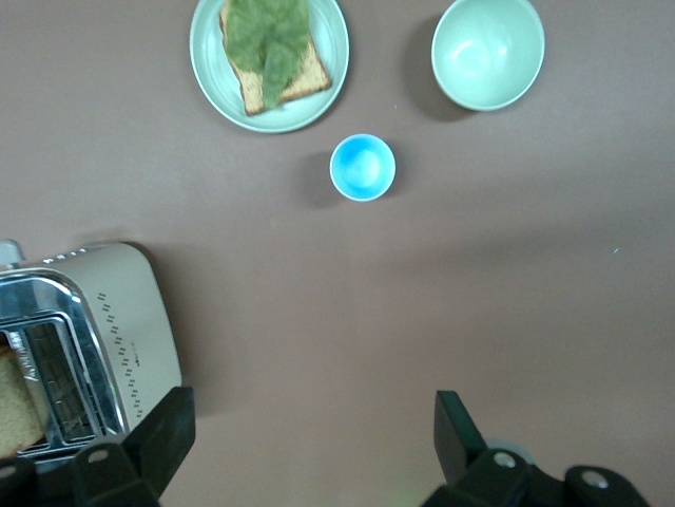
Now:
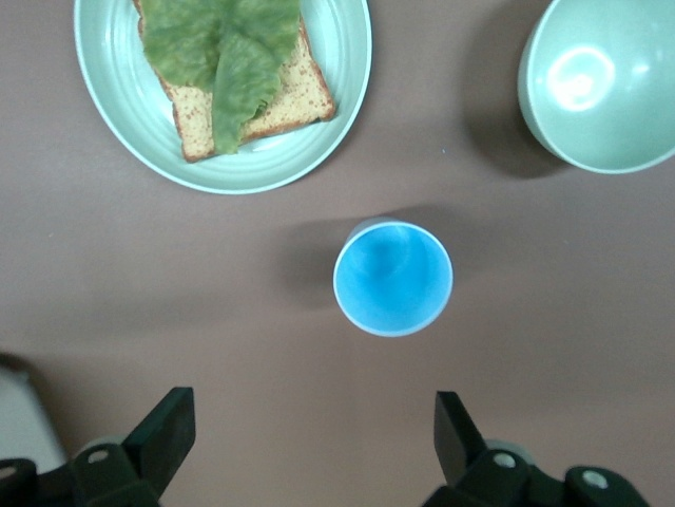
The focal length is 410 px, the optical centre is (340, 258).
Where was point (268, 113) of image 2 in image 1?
[292, 85]
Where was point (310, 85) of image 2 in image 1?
[315, 68]
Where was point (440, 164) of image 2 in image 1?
[394, 114]
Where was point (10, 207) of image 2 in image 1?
[143, 148]
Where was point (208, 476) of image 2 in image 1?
[254, 329]
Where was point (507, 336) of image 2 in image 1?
[446, 225]
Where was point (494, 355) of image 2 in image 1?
[438, 239]
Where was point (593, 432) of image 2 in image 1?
[511, 295]
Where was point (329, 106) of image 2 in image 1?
[326, 80]
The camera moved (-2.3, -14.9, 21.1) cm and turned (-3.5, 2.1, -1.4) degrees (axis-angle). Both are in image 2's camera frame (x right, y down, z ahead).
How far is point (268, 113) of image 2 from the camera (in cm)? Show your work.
Same point in image 1: (292, 85)
Lens distortion: small
Corrected for the turn = (292, 85) rotated by (3.5, -2.1, 1.4) degrees = (280, 52)
Disparity in y = 52 − 113 = -61 px
Pixels from centre = 52 − 258 = -206 px
Depth = (focal length × move down − pixels from centre × move ahead) / disparity = (410 × (-14.9) − (-206) × 21.1) / (-61) = (-6109 − (-4346.6)) / (-61) = -1762.4 / (-61) = 28.9 cm
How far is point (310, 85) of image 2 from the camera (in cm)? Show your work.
Same point in image 1: (315, 68)
Lens distortion: small
Corrected for the turn = (315, 68) rotated by (3.5, -2.1, 1.4) degrees = (304, 35)
Disparity in y = 35 − 85 = -50 px
Pixels from centre = 35 − 258 = -223 px
Depth = (focal length × move down − pixels from centre × move ahead) / disparity = (410 × (-14.9) − (-223) × 21.1) / (-50) = (-6109 − (-4705.3)) / (-50) = -1403.7 / (-50) = 28.1 cm
